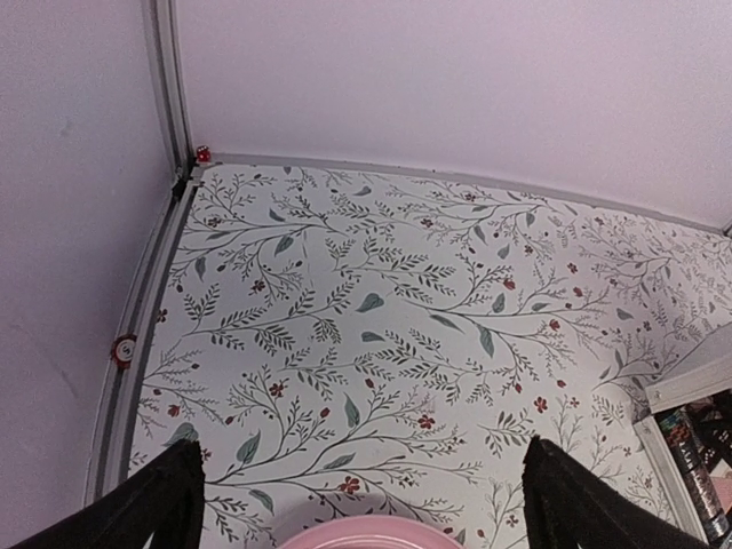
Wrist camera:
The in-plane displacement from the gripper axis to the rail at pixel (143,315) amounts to 23.2 cm to the left and 11.3 cm down.
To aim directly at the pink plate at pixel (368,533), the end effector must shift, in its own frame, down.
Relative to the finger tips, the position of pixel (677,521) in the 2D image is lower.
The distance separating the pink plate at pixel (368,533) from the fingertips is 22.2 cm.
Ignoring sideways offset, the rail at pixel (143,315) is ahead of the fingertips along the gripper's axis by 24.6 cm.
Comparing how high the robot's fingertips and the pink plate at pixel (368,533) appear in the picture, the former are higher.
